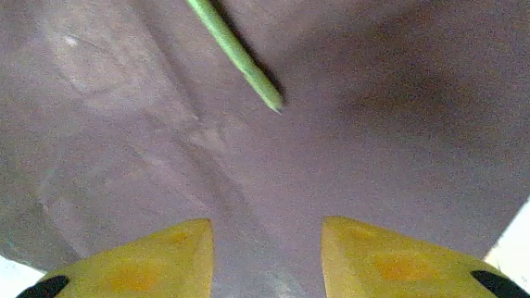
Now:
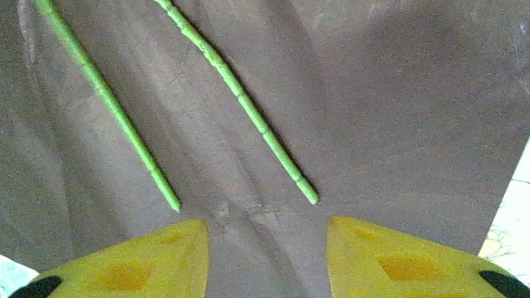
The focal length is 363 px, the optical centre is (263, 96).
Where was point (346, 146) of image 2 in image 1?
[323, 3]
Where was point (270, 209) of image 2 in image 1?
[209, 122]
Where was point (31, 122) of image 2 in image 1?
out of view
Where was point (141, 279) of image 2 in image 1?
on the gripper
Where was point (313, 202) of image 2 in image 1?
[274, 106]
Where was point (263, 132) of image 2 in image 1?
out of view
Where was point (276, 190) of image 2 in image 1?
[216, 91]
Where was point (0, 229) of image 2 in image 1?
out of view
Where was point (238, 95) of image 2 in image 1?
out of view
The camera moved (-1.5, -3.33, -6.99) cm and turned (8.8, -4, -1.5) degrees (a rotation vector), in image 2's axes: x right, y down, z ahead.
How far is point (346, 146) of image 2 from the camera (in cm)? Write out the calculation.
Same point in image 1: (323, 3)
Lens distortion: small
Corrected for the turn = (323, 3) rotated by (-8.8, 4, 1.5) degrees = (349, 62)
Shift in y = 62 - 146 = -84 px
Pixels from centre = 62 - 96 = -34 px
Depth = (focal length * move down - pixels from centre * move ahead) / shift = (363 * (-3.33) - (-34) * (-6.99)) / (-84) = (-1208.79 - 237.66) / (-84) = -1446.45 / (-84) = 17.2 cm
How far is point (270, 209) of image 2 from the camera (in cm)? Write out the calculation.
Same point in image 1: (209, 122)
Lens distortion: small
Corrected for the turn = (209, 122) rotated by (-8.8, 4, 1.5) degrees = (232, 178)
Shift in x = 232 - 270 = -38 px
Pixels from centre = 232 - 263 = -31 px
Depth = (focal length * move right - pixels from centre * move ahead) / shift = (363 * (-1.5) - (-31) * (-6.99)) / (-38) = (-544.5 - 216.69) / (-38) = -761.19 / (-38) = 20.0 cm
